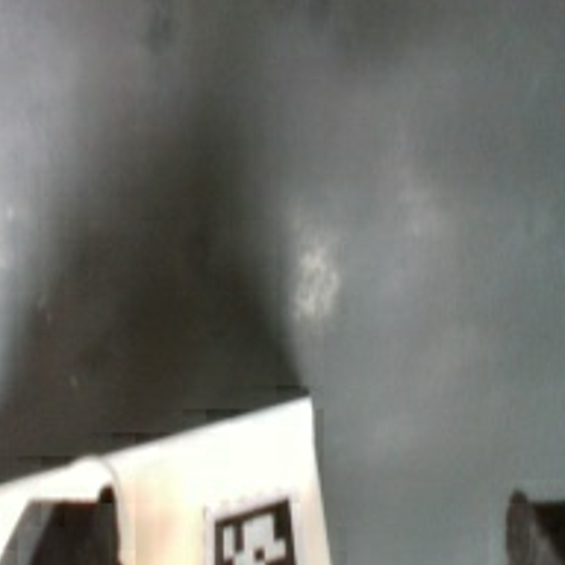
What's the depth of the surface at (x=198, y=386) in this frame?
5 inches from the camera.
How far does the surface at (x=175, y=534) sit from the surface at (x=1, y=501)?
Estimated: 2 inches.
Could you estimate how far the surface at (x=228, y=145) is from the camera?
The depth is 4 inches.
